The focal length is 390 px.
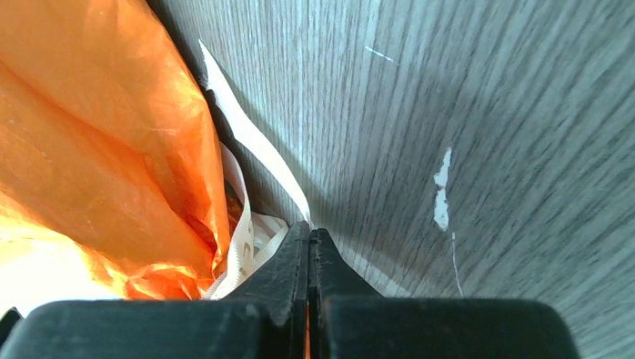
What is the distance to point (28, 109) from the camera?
0.120 metres

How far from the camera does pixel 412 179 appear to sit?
10.2 centimetres

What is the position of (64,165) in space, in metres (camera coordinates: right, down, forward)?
(-0.081, -0.004, 0.125)

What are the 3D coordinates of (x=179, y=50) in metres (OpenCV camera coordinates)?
(-0.057, -0.054, 0.165)

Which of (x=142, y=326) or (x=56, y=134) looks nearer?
(x=142, y=326)

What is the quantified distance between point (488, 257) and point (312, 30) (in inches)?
2.84

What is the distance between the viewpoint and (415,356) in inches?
1.24

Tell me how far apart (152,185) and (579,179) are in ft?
0.446

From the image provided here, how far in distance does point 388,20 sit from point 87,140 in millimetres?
109

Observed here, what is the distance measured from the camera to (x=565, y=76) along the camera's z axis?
0.062 m

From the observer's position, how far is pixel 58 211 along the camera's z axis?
0.124m

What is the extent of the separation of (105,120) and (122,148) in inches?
0.44

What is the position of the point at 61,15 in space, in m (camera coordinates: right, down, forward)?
(-0.084, -0.053, 0.129)

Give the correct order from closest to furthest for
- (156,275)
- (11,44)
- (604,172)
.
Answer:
1. (604,172)
2. (11,44)
3. (156,275)

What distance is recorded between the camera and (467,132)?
8.2 centimetres

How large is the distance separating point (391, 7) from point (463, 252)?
0.208 ft

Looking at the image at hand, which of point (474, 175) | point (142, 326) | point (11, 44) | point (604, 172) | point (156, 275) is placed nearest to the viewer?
point (142, 326)

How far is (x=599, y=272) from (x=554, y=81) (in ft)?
0.133

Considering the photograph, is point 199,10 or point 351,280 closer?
point 351,280

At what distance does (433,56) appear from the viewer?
0.256 feet

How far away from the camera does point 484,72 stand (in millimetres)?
72

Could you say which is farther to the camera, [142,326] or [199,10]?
[199,10]

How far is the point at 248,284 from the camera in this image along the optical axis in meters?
0.089
